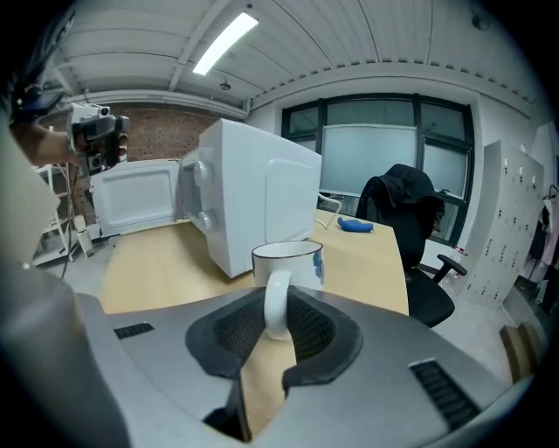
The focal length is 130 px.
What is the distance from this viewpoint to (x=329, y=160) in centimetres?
232.1

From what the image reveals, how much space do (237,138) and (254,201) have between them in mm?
98

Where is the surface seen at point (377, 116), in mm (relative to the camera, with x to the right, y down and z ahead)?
(1743, -1814, 1587)

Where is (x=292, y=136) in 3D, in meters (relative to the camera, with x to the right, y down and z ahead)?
(0.341, -1.922, 2.655)

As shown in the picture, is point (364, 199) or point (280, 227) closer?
point (280, 227)

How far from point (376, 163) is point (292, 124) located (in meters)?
2.041

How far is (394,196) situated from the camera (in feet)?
2.033

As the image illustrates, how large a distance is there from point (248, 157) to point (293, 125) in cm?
331.7

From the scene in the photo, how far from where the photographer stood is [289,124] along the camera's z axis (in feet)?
8.976

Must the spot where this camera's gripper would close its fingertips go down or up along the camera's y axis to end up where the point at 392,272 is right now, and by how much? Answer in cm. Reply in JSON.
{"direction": "down", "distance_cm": 7.2}

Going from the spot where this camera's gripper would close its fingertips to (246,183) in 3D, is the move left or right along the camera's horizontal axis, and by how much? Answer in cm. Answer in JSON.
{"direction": "left", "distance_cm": 3.9}

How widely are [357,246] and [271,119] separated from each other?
327.5cm

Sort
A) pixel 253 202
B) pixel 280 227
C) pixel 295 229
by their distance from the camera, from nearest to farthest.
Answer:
pixel 253 202, pixel 280 227, pixel 295 229

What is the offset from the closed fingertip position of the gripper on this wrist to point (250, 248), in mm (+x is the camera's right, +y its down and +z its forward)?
(-40, -7, 119)

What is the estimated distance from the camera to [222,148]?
0.500ft

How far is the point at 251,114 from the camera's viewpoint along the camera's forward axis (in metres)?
2.859

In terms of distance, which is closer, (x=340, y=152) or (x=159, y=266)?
(x=159, y=266)

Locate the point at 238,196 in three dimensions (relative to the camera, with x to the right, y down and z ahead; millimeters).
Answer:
(-57, -37, 187)

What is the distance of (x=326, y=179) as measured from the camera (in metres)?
2.460

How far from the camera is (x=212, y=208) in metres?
0.197

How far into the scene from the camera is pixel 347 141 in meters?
2.022

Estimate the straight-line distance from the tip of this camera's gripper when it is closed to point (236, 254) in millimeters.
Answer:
116

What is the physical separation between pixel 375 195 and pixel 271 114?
3034 mm

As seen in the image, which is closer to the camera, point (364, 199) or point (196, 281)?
point (196, 281)

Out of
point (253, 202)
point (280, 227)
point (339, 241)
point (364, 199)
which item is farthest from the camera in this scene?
point (364, 199)

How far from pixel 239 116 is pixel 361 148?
291.6 cm

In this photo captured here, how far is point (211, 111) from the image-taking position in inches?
95.07
